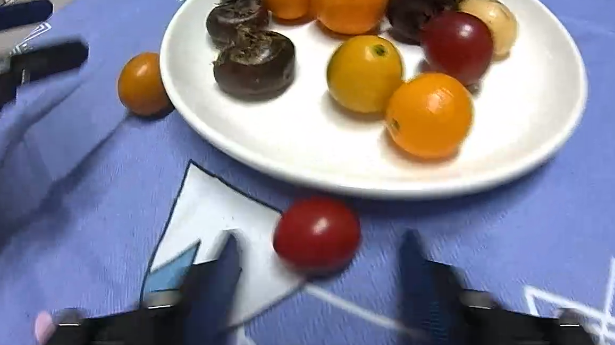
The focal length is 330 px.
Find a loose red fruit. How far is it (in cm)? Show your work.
Pixel: (316, 234)
Endpoints: (280, 219), (355, 253)
Apparent size = √((355 − 280)² + (253 − 219)²) = 82 px
Real size ≈ 2.8 cm
Distance = focal length × real size / apparent size = 330 × 2.8 / 82 = 11.3 cm
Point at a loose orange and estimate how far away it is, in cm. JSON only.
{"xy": [143, 84], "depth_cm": 16.0}
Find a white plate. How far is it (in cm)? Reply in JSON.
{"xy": [532, 131], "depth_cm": 13.0}
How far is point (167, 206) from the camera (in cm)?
14.1
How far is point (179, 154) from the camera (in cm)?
16.0
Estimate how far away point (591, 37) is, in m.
0.208
